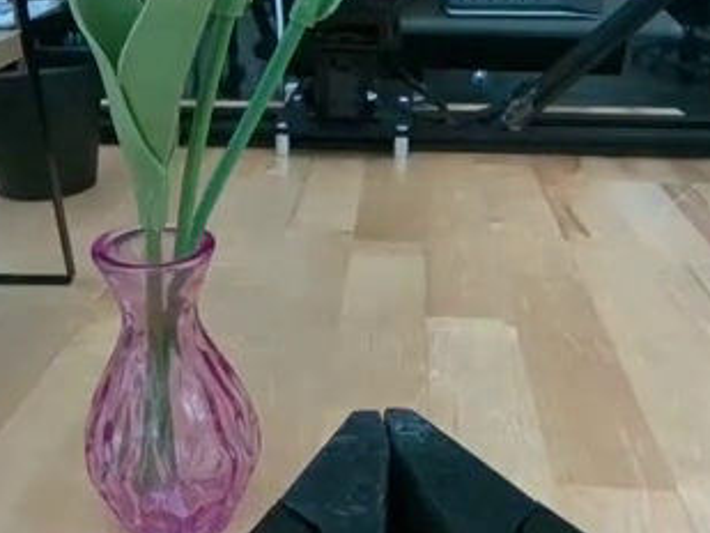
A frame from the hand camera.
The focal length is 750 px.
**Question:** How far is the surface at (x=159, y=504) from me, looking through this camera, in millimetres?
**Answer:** approximately 234 millimetres

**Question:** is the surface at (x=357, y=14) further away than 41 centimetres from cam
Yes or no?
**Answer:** yes

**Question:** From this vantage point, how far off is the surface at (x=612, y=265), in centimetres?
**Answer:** approximately 48.4 centimetres

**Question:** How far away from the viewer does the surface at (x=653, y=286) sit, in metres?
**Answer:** approximately 0.458 metres

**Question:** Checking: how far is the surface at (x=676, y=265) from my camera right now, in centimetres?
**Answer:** approximately 48.6 centimetres

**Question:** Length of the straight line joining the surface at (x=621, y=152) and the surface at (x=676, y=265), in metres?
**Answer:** approximately 0.230 metres

